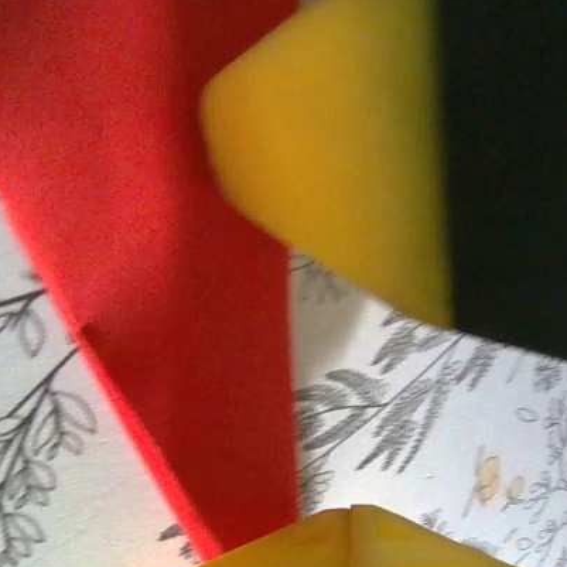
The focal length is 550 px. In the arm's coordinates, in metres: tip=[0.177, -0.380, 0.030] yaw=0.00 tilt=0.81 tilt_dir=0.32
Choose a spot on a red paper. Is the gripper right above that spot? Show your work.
Red paper: at (71, 92)
Going straight down, the gripper lands at: (302, 508)
Gap right in the picture ≈ -0.034 m
Gap up in the picture ≈ 0.068 m
Picture right, in the arm's axes = (cos(yaw), sin(yaw)) = (cos(0.00), sin(0.00)) = (1.000, 0.000)
Picture up, in the arm's axes = (-sin(yaw), cos(yaw)) = (0.000, 1.000)
Move = gap right × picture right + gap up × picture up = -0.034 × (1.000, 0.000) + 0.068 × (0.000, 1.000) = (-0.034, 0.068) m
Target = tip + move = (0.177, -0.380) + (-0.034, 0.068) = (0.143, -0.312) m
Distance to move = √((-0.034)² + 0.068²) = 0.076 m
Lined up (within 0.02 m)? 0.076 ≥ 0.02, so no
